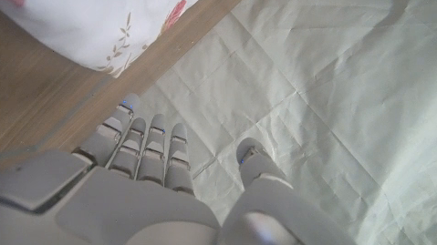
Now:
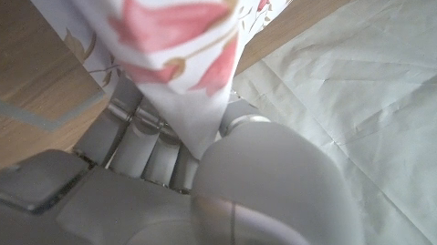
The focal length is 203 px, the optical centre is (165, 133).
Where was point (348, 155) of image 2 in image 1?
[308, 102]
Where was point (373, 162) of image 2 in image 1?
[326, 107]
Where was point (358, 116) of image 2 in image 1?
[318, 65]
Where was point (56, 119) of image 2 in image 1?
[38, 142]
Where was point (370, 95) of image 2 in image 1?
[330, 42]
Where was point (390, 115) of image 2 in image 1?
[344, 62]
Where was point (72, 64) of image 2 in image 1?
[45, 101]
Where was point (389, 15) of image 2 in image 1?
out of view
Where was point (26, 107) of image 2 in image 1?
[8, 147]
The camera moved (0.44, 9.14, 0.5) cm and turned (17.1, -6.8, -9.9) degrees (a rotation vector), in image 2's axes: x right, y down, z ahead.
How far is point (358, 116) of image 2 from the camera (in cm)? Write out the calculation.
Match in image 1: (318, 65)
Lens distortion: small, but non-square pixels can throw off triangulation
Depth ≈ 42.8 cm
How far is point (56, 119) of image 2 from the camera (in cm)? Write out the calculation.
Match in image 1: (38, 142)
Lens distortion: small
Corrected for the turn = (38, 142) rotated by (-17.1, 6.8, 9.9) degrees = (60, 182)
Shift in y = 182 − 119 = 63 px
Pixels from centre = 182 − 133 = 49 px
Depth = (focal length × move down − pixels from centre × move ahead) / shift = (203 × 9.14 − 49 × 0.5) / 63 = (1855.42 − 24.5) / 63 = 1830.92 / 63 = 29.1 cm
